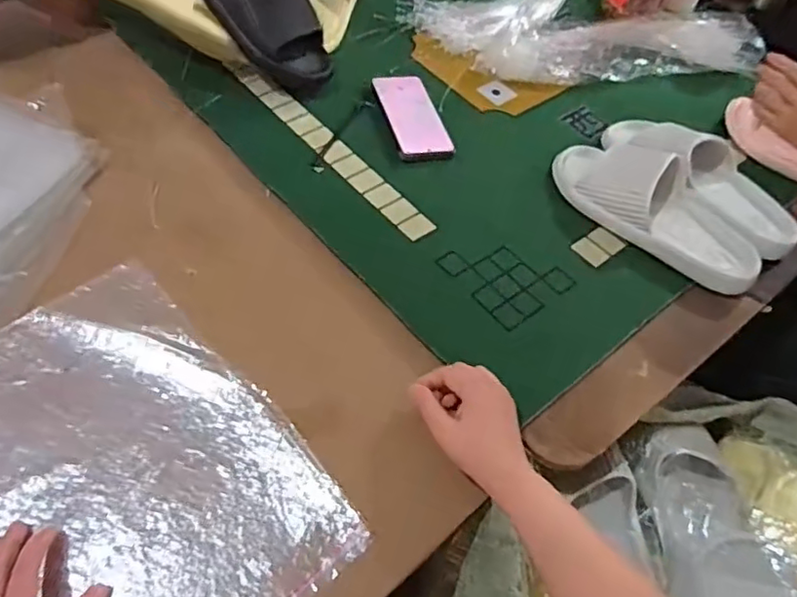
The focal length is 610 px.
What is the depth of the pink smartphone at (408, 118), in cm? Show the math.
Edges: (396, 76), (431, 160)
Physical size across the line of sight ~ 11.9 cm
Size in the image = sqrt((431 - 396)**2 + (160 - 76)**2) = 91 px
Depth = focal length * physical size / size in the image = 610 * 11.9 / 91 = 79.8 cm
